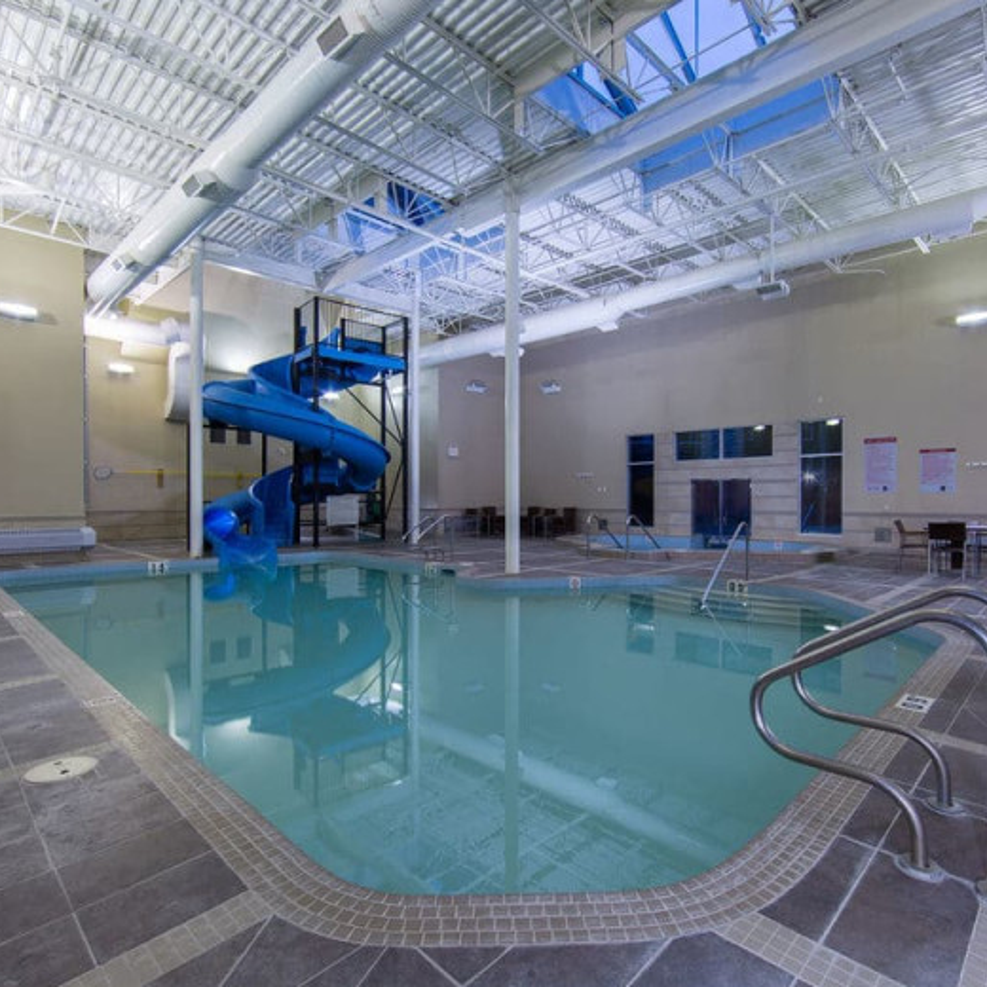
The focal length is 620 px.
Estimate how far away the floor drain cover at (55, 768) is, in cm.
243.4
